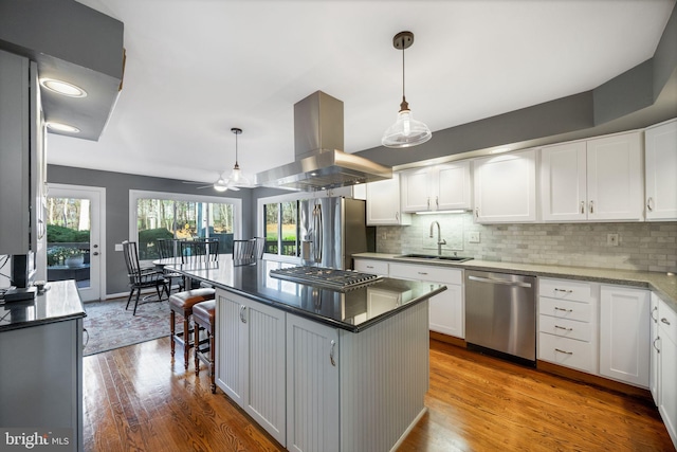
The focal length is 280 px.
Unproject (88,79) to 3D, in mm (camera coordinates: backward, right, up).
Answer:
(-1561, -1381, 806)

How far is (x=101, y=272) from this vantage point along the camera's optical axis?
5172 mm

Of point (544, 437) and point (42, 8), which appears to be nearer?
point (42, 8)

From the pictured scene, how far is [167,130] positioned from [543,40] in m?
3.60

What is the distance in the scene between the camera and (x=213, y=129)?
129 inches

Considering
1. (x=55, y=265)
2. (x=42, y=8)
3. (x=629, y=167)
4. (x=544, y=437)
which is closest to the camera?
(x=42, y=8)

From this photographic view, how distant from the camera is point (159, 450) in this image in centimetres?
169

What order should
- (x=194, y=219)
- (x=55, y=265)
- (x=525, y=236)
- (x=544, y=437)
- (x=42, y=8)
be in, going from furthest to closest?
(x=194, y=219), (x=55, y=265), (x=525, y=236), (x=544, y=437), (x=42, y=8)

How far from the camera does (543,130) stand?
8.61ft

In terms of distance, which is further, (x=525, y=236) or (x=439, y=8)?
(x=525, y=236)

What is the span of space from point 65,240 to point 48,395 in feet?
15.9

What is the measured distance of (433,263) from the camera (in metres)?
3.26

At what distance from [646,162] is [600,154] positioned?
0.31 m

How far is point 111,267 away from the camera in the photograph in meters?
5.30

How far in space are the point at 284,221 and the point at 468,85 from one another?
5.16m

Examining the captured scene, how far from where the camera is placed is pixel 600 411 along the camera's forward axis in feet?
6.68

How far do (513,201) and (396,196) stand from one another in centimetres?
143

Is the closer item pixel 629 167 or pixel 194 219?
pixel 629 167

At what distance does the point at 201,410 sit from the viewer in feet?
6.73

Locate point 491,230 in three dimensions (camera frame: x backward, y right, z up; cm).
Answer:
(-341, 184, -5)

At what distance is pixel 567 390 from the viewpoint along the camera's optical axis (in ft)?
7.59

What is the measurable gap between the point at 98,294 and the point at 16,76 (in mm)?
5122

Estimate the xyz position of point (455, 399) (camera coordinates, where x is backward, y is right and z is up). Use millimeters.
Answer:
(-2172, 898, -1333)
